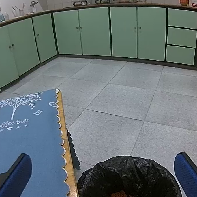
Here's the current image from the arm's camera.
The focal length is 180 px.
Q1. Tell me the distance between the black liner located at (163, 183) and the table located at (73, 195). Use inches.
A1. 14.6in

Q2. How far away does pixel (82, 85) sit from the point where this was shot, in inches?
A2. 72.5in.

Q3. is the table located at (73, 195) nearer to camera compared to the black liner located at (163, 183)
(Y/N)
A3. Y

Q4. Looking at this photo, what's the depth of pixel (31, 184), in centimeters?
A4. The depth is 33.1cm.

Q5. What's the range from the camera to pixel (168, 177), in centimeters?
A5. The camera is 52.4cm from pixel (168, 177).

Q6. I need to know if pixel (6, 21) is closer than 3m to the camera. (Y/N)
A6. Y

